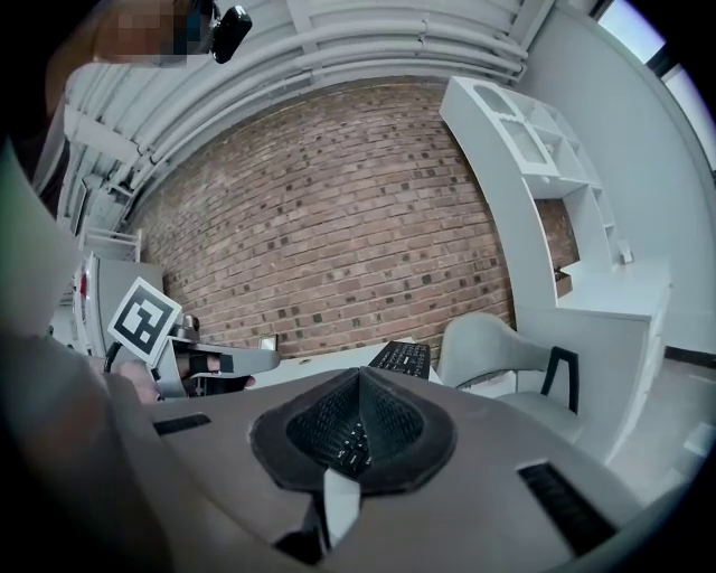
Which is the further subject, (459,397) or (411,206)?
(411,206)

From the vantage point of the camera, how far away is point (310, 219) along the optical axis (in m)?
0.803

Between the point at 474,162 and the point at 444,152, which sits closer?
the point at 474,162

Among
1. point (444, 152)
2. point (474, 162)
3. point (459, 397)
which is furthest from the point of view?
point (444, 152)

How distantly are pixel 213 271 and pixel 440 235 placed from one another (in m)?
1.307

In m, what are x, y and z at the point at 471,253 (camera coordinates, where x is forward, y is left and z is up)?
(0.744, -0.553, 0.157)

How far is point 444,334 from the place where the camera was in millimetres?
667

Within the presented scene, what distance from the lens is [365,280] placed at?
778mm

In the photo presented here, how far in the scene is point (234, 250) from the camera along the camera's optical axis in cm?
83.8

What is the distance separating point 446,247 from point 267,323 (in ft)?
3.220

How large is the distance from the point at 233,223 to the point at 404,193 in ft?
3.245

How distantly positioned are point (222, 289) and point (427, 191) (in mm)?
1269

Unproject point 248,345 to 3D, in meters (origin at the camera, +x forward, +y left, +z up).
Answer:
(0.823, 0.624, -0.338)

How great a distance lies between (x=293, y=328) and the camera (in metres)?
0.801

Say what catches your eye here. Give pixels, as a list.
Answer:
- keyboard (402, 359)

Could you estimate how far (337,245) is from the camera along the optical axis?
31.12 inches

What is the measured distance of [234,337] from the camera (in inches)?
32.75

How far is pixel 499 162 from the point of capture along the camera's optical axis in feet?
1.654
